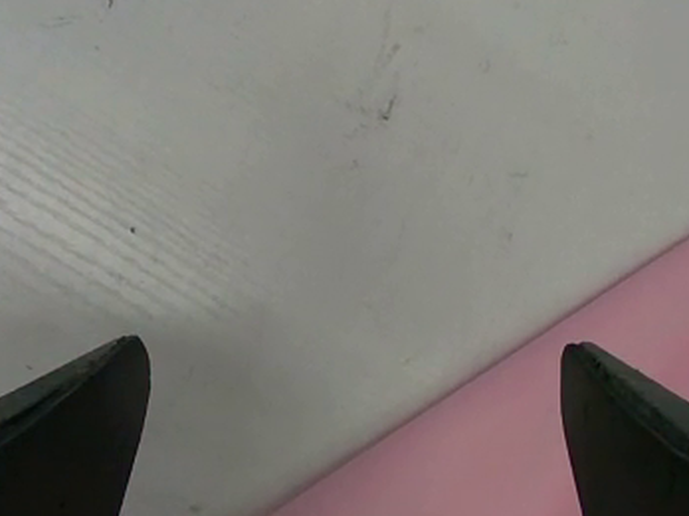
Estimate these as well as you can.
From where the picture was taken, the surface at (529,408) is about 30 cm away.
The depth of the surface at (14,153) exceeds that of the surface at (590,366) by 10 cm.
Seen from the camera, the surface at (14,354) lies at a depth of 23 cm.
